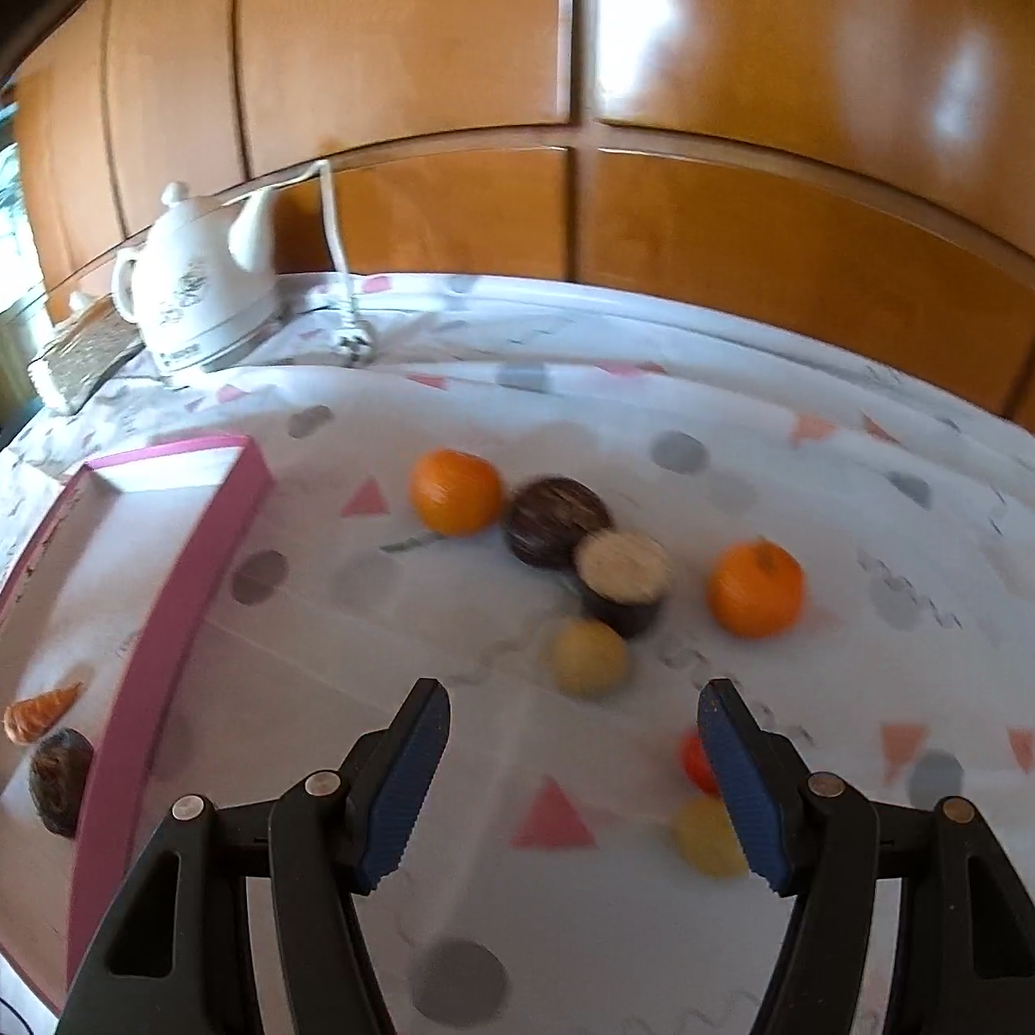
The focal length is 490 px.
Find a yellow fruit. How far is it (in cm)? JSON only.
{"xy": [590, 658], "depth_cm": 16.2}
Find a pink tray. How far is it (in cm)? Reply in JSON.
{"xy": [158, 628], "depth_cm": 14.2}
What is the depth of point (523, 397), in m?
0.264
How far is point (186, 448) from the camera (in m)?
0.215
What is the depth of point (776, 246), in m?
0.279
